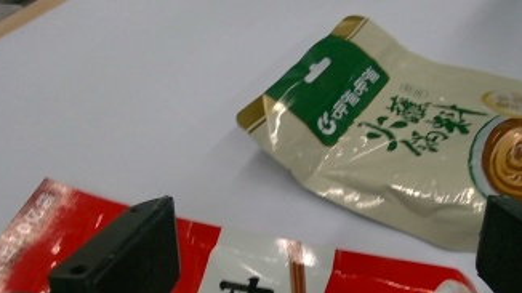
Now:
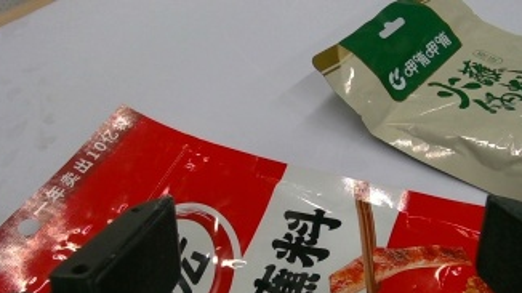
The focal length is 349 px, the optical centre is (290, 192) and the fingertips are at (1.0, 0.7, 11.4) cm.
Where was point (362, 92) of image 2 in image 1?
[290, 144]
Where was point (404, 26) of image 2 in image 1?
[330, 66]
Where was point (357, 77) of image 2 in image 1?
[284, 129]
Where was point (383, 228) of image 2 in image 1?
out of view
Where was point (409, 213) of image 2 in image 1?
[341, 272]
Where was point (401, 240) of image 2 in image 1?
out of view
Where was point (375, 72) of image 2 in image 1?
[303, 120]
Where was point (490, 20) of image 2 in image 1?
[415, 48]
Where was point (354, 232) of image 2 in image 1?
out of view
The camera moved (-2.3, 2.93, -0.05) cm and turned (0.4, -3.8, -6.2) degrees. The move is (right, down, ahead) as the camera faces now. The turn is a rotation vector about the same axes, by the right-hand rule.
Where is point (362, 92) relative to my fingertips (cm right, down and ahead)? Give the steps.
Match in image 1: (290, 144)
Lens distortion: small
Without the rotation = (290, 144) rotated by (-0.4, 3.8, 6.2) degrees = (318, 148)
Parallax in y = 148 - 92 = 56 px
Pixels from centre = 148 - 192 = -44 px
Depth = (focal length × move down - pixels from centre × move ahead) / parallax = (349 × 2.93 - (-44) × (-0.05)) / 56 = (1022.57 - 2.2) / 56 = 1020.37 / 56 = 18.2 cm
Right of the camera = (x - centre x) × depth / focal length = (362 - 290) × 18.2 / 349 = 3.8 cm
Down from the camera = (y - centre y) × depth / focal length = (92 - 192) × 18.2 / 349 = -5.2 cm
From the fingertips = (right, down, depth) - fingertips = (3.8, -5.2, 18.2) - (1.0, 0.7, 11.4) = (2.8, -5.9, 6.8) cm
Between the fingers? no
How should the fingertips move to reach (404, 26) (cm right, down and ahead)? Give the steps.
Match in image 1: (330, 66)
Lens distortion: small
Without the rotation = (330, 66) rotated by (-0.4, 3.8, 6.2) degrees = (367, 74)
Parallax in y = 74 - 26 = 48 px
Pixels from centre = 74 - 192 = -118 px
Depth = (focal length × move down - pixels from centre × move ahead) / parallax = (349 × 2.93 - (-118) × (-0.05)) / 48 = (1022.57 - 5.9) / 48 = 1016.67 / 48 = 21.2 cm
Right of the camera = (x - centre x) × depth / focal length = (404 - 290) × 21.2 / 349 = 6.9 cm
Down from the camera = (y - centre y) × depth / focal length = (26 - 192) × 21.2 / 349 = -10.1 cm
From the fingertips = (right, down, depth) - fingertips = (6.9, -10.1, 21.2) - (1.0, 0.7, 11.4) = (5.9, -10.8, 9.8) cm
Between the fingers? no
